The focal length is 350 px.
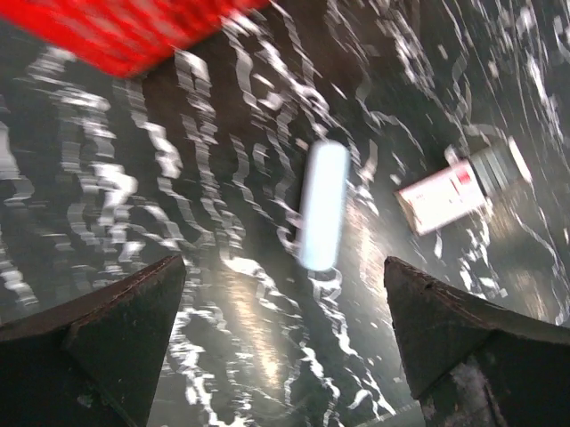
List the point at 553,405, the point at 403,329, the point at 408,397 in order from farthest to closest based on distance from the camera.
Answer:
the point at 408,397 > the point at 403,329 > the point at 553,405

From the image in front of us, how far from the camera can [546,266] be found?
0.31 m

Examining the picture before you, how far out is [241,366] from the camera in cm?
31.4

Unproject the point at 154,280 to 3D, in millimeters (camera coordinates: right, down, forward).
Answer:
(-44, 22, 117)

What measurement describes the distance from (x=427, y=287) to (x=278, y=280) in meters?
0.22

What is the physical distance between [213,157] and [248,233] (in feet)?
0.25

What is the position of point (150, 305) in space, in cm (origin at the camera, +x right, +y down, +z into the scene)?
(-4.4, 2.9, 11.3)

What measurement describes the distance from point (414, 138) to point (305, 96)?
10.7 cm

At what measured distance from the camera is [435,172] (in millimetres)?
315

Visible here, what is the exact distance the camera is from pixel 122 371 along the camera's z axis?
0.309 feet

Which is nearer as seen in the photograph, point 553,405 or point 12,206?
point 553,405

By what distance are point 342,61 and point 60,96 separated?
264 mm

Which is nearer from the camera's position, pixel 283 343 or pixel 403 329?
pixel 403 329

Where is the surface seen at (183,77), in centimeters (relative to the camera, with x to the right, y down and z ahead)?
(-9.4, -12.8, 31.9)

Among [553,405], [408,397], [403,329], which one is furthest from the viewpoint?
[408,397]

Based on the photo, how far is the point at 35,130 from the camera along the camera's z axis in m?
0.32

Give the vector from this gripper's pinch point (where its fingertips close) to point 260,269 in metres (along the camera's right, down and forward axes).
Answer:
(-0.021, 0.028, 0.166)

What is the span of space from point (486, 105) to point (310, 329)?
0.856 ft

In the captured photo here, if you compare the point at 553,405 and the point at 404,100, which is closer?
the point at 553,405

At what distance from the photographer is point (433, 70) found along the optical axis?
0.32 meters

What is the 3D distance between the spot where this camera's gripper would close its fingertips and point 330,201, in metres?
0.13

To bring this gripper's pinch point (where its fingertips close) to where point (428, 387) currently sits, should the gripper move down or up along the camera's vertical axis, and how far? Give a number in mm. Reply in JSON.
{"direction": "down", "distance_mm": 31}

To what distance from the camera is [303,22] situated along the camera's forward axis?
31.9 centimetres

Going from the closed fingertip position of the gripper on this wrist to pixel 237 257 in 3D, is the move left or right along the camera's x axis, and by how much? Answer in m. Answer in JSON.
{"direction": "left", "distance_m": 0.042}

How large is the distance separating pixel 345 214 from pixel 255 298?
0.365 ft

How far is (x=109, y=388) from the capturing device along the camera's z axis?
3.45 inches

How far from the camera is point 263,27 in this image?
1.046 ft
